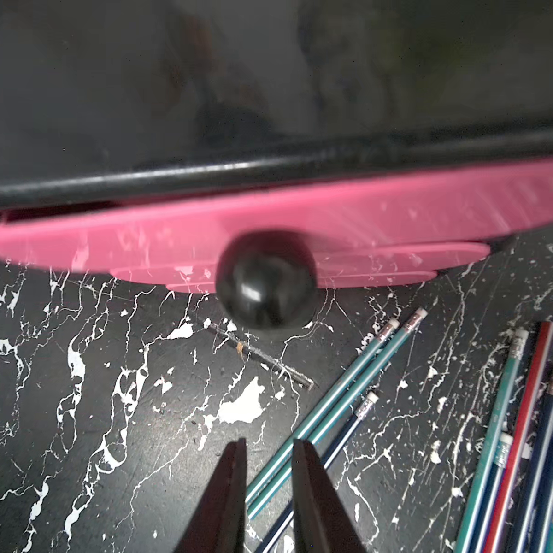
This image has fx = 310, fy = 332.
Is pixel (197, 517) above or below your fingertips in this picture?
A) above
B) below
B
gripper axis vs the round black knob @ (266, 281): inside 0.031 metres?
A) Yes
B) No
B
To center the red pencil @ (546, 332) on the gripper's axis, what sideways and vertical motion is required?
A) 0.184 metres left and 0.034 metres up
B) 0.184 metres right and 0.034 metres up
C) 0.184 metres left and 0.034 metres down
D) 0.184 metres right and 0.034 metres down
D
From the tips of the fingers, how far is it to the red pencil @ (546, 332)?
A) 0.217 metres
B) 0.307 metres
A
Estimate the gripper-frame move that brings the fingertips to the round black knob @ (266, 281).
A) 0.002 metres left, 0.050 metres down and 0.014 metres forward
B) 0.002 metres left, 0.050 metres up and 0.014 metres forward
B
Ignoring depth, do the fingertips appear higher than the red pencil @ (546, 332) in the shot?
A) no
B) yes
A
